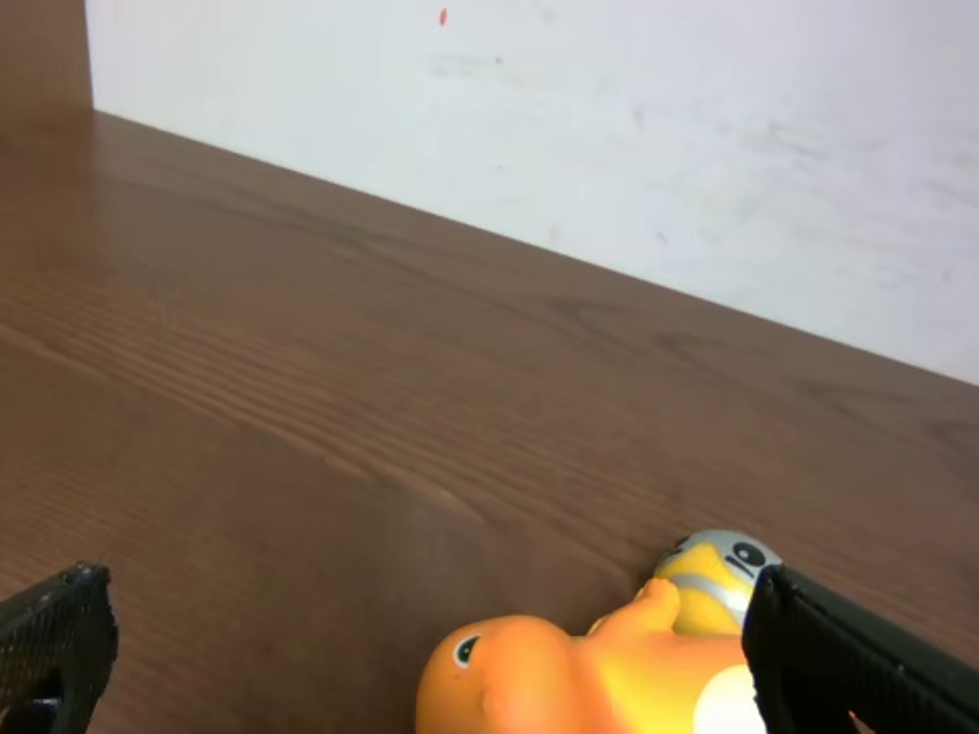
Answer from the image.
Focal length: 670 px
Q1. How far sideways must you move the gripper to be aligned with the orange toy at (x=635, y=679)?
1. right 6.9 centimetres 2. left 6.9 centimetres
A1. 1

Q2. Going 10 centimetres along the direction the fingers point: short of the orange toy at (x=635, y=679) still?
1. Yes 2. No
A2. 2

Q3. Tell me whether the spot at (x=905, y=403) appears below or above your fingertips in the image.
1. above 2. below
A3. 1

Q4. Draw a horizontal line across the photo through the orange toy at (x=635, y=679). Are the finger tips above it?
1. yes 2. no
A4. 1

